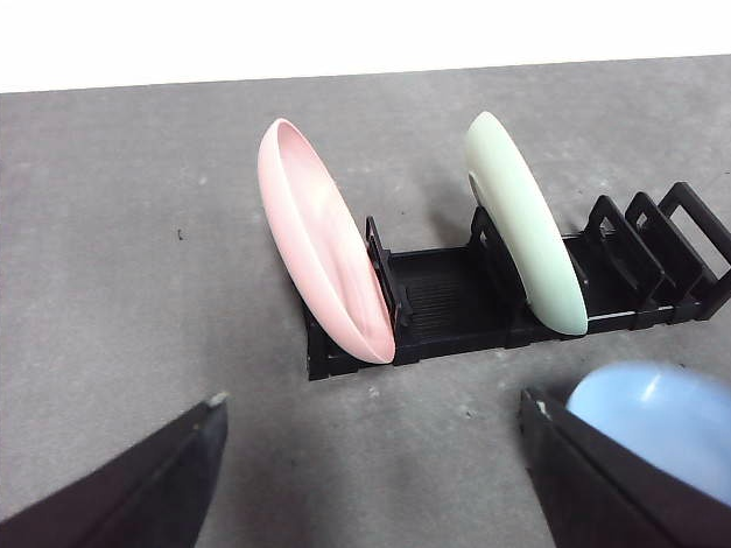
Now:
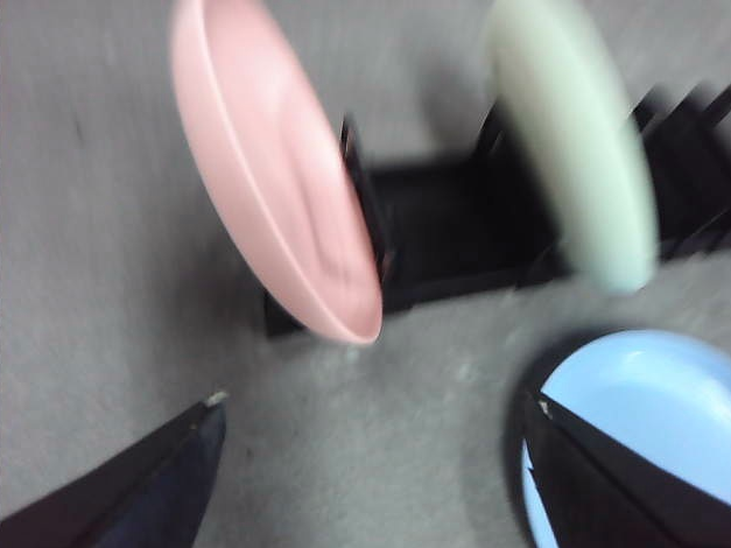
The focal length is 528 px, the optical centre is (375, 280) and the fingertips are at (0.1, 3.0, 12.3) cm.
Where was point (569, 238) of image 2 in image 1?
[529, 297]
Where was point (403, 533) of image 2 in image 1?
[414, 530]
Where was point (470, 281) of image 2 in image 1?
[466, 339]
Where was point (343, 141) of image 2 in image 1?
[366, 235]
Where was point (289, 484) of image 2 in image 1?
[322, 487]
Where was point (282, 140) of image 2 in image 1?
[324, 236]
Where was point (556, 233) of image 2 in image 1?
[522, 297]
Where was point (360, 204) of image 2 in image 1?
[379, 280]
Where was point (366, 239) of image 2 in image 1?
[383, 304]
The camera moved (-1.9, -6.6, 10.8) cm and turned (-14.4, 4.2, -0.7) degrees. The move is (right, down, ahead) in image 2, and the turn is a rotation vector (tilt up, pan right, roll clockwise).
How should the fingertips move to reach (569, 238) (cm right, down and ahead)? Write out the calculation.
Match in image 1: (529, 297)
Lens distortion: small
With the camera's turn undone = (529, 297) rotated by (14.4, -4.2, 0.7) degrees = (491, 165)
Disparity in x = 491 − 569 = -78 px
Pixels from centre = 491 − 375 = 116 px
Depth = (focal length × move right − pixels from centre × move ahead) / disparity = (528 × (-1.9) − 116 × 10.8) / (-78) = (-1003.2 − 1252.8) / (-78) = -2256 / (-78) = 28.9 cm
Right of the camera = (x − centre x) × depth / focal length = (569 − 375) × 28.9 / 528 = 10.6 cm
Down from the camera = (y − centre y) × depth / focal length = (238 − 280) × 28.9 / 528 = -2.3 cm
Offset = (right, down, depth) − fingertips = (10.6, -2.3, 28.9) − (0.1, 3.0, 12.3) = (10.5, -5.3, 16.6) cm
Between the fingers? no
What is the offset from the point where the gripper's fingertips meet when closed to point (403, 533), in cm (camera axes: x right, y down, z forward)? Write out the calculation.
Match in image 1: (414, 530)
Lens distortion: small
With the camera's turn undone = (414, 530) rotated by (14.4, -4.2, 0.7) degrees = (371, 382)
Disparity in y = 382 − 533 = -151 px
Pixels from centre = 382 − 280 = 102 px
Depth = (focal length × move down − pixels from centre × move ahead) / disparity = (528 × (-6.6) − 102 × 10.8) / (-151) = (-3484.8 − 1101.6) / (-151) = -4586.4 / (-151) = 30.4 cm
Right of the camera = (x − centre x) × depth / focal length = (403 − 375) × 30.4 / 528 = 1.6 cm
Down from the camera = (y − centre y) × depth / focal length = (533 − 280) × 30.4 / 528 = 14.6 cm
Offset = (right, down, depth) − fingertips = (1.6, 14.6, 30.4) − (0.1, 3.0, 12.3) = (1.5, 11.6, 18.1) cm
Between the fingers? no
